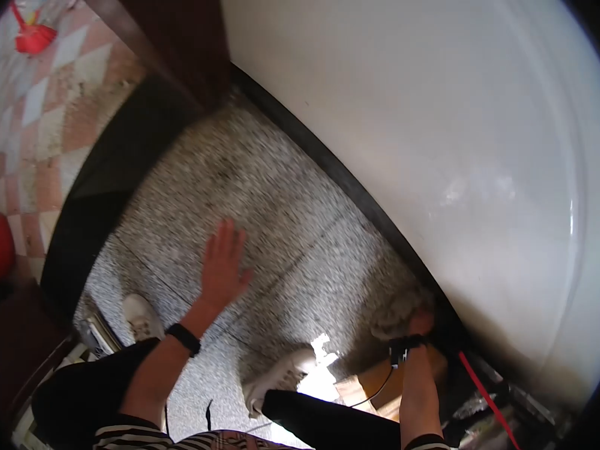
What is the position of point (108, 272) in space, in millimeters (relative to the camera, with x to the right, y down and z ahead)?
(-456, 119, 400)

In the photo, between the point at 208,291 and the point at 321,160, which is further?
the point at 321,160

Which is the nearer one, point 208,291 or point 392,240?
point 208,291

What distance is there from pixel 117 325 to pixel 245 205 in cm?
49.2

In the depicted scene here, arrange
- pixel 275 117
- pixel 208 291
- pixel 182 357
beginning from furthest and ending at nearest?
pixel 275 117 → pixel 208 291 → pixel 182 357

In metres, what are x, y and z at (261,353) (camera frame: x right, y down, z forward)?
(-0.092, 0.322, 0.508)

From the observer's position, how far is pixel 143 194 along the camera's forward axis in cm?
38.9

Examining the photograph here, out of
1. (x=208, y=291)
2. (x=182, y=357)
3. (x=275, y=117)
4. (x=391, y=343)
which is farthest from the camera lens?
(x=391, y=343)

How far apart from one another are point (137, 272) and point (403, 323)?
65.2 cm

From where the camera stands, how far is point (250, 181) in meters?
0.427

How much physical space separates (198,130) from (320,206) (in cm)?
28.8

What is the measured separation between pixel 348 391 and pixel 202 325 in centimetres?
49.7

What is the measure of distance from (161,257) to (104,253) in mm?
163

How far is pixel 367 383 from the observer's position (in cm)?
47.7

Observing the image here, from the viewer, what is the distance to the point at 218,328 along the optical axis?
477mm

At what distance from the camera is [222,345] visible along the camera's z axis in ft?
1.598

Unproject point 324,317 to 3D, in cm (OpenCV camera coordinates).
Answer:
(6.1, 22.1, 51.9)

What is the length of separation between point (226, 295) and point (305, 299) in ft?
0.633

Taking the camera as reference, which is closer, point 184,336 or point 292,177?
point 184,336

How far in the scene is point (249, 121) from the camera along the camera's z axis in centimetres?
40.4

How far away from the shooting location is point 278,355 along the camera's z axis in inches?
20.33

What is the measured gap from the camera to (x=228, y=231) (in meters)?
0.422

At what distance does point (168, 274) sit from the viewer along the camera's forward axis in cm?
43.3
